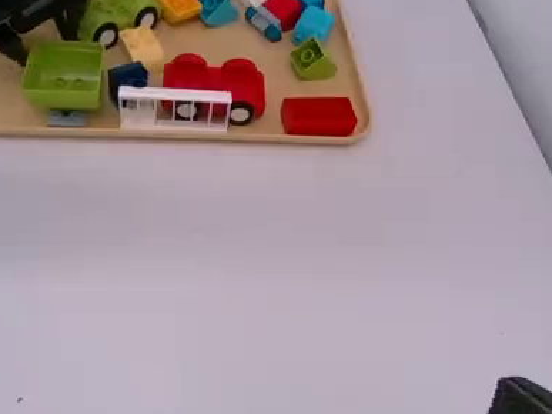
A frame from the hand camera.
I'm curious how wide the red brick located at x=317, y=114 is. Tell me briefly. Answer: The breadth of the red brick located at x=317, y=114 is about 3.7 cm.
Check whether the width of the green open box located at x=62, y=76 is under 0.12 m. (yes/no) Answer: Yes
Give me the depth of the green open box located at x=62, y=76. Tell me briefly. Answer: Along the camera's viewing axis, the green open box located at x=62, y=76 is 49.7 cm out.
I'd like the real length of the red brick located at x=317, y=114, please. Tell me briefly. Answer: The longest side of the red brick located at x=317, y=114 is approximately 6.8 cm.
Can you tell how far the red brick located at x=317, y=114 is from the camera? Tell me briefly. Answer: The red brick located at x=317, y=114 has a depth from the camera of 51.1 cm.
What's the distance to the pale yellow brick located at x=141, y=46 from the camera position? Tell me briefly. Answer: The distance between the lens and the pale yellow brick located at x=141, y=46 is 53.8 cm.
